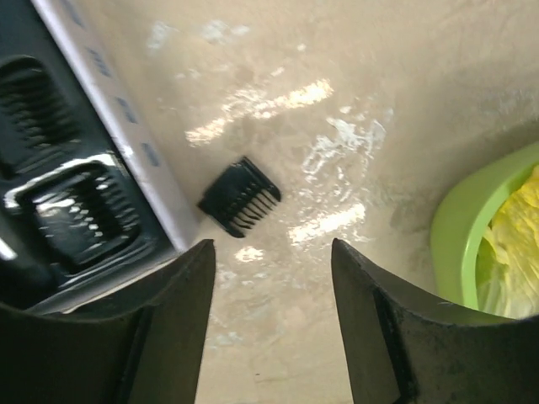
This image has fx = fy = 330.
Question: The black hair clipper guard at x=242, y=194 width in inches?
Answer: Around 1.8 in, I'd say.

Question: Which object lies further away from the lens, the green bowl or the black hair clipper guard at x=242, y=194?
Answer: It would be the black hair clipper guard.

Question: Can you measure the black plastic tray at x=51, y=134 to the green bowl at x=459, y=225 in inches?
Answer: Roughly 9.5 in.

